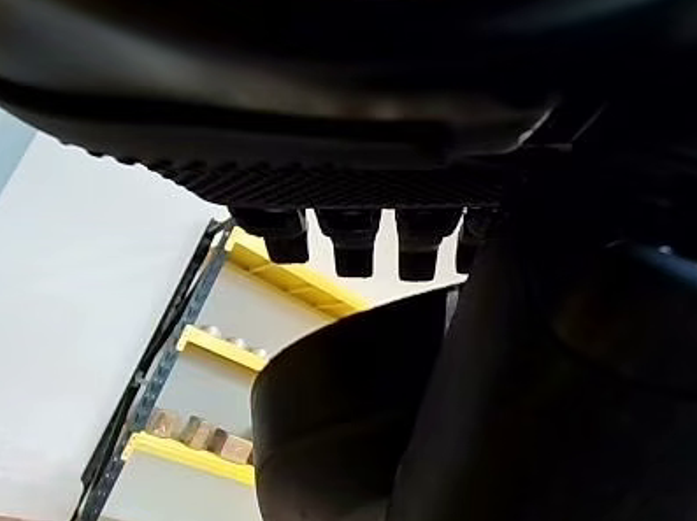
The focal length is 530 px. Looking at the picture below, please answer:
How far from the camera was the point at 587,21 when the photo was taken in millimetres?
52

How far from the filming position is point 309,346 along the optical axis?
0.124m

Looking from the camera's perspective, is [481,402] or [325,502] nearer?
[481,402]

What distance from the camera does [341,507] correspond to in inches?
4.48

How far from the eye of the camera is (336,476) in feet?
0.376

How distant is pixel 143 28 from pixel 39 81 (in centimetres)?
1.5

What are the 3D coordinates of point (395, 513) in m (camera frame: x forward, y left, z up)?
(0.092, -0.008, -0.046)

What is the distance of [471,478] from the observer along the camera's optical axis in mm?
73

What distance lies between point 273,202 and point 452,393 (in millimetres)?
41

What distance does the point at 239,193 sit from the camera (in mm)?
85

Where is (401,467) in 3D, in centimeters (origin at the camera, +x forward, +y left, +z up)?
(9.3, -0.9, -3.8)

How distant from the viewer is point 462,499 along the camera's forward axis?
74mm

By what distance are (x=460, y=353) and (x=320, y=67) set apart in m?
0.044

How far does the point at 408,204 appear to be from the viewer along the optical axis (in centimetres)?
8.3

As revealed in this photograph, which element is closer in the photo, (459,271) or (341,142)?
(341,142)

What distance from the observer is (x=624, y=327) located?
5.8 cm

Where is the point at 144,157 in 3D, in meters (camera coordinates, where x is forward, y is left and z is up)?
(0.074, 0.027, 0.013)

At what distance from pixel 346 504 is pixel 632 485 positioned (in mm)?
69

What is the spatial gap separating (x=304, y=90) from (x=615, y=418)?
0.052 meters

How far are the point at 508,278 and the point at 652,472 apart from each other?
30mm

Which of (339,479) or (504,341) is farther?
(339,479)
